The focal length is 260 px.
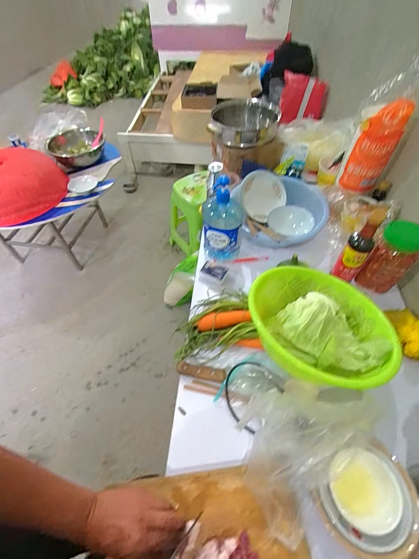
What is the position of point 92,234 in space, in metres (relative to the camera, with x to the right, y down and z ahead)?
(-0.924, -0.360, 2.068)

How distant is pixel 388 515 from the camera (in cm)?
42.4

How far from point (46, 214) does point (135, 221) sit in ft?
2.93

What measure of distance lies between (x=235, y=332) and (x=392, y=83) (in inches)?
28.83

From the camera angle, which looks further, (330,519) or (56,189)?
(56,189)

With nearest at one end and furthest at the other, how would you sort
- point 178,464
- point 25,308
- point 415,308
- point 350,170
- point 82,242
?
point 178,464 < point 415,308 < point 350,170 < point 25,308 < point 82,242

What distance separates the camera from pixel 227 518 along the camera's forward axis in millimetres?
464

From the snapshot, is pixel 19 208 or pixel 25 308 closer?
pixel 19 208

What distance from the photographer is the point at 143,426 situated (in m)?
1.25

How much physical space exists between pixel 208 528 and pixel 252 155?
1.14 metres

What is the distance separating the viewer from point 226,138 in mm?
1053

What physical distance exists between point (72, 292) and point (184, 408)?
149.2 centimetres

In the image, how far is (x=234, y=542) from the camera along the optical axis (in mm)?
431

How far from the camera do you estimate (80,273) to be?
1.90 metres

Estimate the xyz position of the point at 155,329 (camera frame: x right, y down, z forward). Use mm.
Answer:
(-320, 292, 1539)

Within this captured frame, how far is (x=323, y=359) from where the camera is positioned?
0.54 meters

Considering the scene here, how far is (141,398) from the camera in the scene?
1.33m

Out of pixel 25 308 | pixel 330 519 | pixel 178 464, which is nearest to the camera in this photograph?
pixel 330 519

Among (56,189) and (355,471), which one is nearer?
(355,471)

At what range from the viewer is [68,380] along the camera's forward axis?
4.550 ft

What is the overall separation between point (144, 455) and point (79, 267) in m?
1.35

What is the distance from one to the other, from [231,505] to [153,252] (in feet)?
5.61

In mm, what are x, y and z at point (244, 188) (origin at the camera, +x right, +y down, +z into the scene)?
(124, -320, 918)
